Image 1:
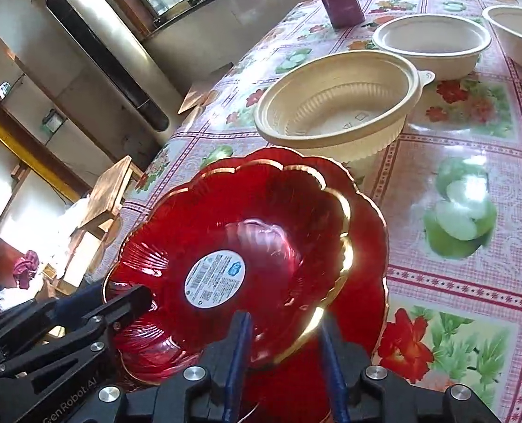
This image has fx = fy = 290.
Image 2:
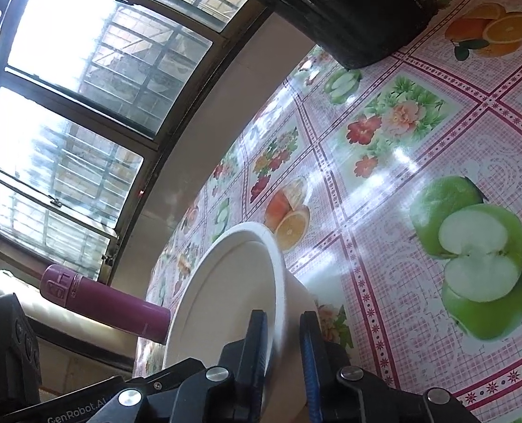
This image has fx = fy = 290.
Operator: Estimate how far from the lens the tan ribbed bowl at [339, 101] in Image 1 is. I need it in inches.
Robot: about 10.9 in
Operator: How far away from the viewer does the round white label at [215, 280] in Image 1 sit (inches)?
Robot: about 7.3 in
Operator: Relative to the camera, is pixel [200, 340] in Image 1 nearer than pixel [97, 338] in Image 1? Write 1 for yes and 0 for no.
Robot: 0
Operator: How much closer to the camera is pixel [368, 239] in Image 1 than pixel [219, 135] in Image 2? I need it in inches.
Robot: 40.2 in
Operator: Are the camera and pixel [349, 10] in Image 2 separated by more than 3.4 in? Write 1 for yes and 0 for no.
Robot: 1
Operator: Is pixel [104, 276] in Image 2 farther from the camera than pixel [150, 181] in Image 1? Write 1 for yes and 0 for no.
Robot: 1
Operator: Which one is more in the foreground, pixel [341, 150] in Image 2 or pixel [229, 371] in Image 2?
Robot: pixel [229, 371] in Image 2
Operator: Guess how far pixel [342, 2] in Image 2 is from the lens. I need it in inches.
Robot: about 8.2 in
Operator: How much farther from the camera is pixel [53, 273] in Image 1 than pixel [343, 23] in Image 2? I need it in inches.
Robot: 44.4 in
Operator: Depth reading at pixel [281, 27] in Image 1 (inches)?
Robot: about 21.0 in
